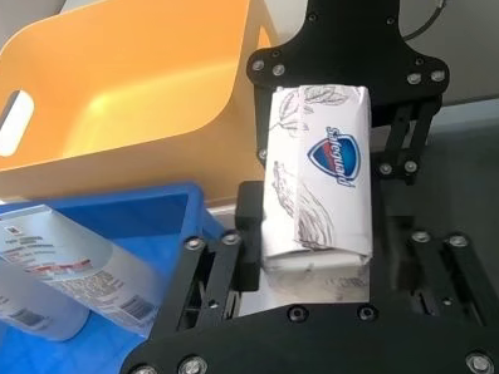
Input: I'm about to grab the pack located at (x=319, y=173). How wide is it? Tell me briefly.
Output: The breadth of the pack located at (x=319, y=173) is about 3.2 cm.
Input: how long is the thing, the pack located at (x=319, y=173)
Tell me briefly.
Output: From one end to the other, the pack located at (x=319, y=173) is roughly 6.6 cm.
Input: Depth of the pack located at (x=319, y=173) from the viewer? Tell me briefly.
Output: Measured from the camera, the pack located at (x=319, y=173) is 15.0 cm away.
